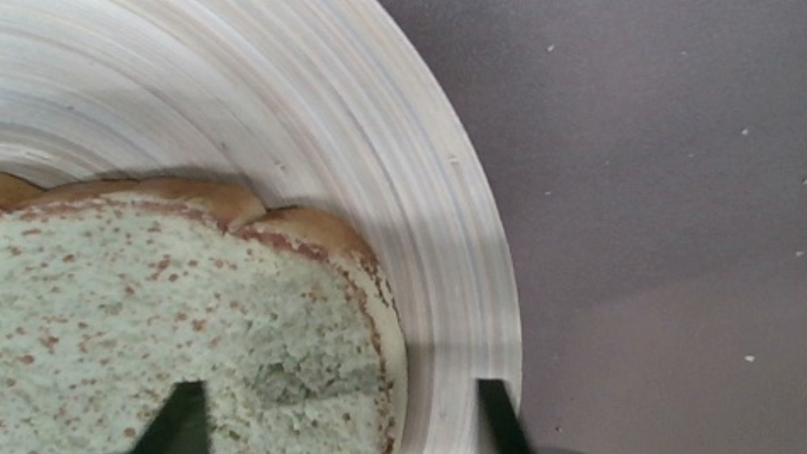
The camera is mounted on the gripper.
What distance along the pointing axis separates the jaws from the bread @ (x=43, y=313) in millimetres? 13 mm
The plate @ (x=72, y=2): how do the jaws need to move on all three axes to get there in millimetres? left by 65 mm, up by 100 mm, forward by 8 mm
Is the target, the bread, left or right of where the fingers are? left
